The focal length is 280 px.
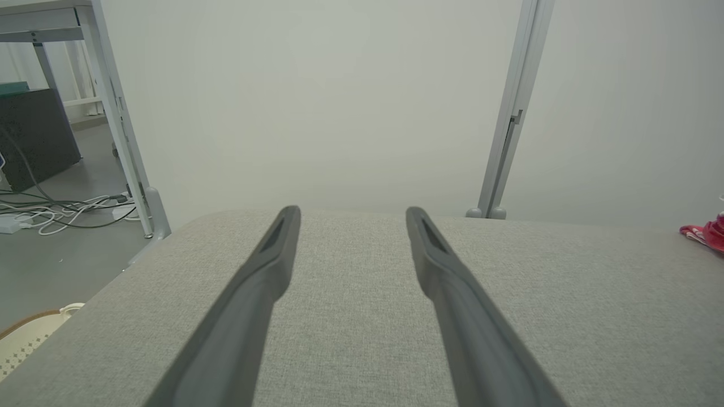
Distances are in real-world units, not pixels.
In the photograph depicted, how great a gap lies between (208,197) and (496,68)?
86.1 cm

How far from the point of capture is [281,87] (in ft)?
2.219

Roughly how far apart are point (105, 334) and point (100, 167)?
2013 millimetres

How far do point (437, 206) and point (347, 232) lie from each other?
0.429 m

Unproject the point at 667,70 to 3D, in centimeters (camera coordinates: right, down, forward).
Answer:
(68.9, -27.9, 58.7)

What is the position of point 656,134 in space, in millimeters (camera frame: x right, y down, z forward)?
(720, -146, 646)

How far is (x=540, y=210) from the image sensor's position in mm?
761

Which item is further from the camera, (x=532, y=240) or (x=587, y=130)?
(x=587, y=130)

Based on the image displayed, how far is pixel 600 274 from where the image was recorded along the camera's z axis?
0.323 meters

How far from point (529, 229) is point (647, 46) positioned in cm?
54.8

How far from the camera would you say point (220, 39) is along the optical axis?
64.2 centimetres

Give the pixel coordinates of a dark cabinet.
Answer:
[34, 135]

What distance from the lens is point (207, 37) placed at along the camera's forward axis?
64.3cm

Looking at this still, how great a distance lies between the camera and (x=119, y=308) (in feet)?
0.935

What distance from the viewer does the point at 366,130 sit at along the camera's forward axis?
27.66 inches

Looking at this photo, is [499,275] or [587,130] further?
[587,130]

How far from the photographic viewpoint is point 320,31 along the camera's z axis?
0.616m

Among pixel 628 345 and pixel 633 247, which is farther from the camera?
pixel 633 247
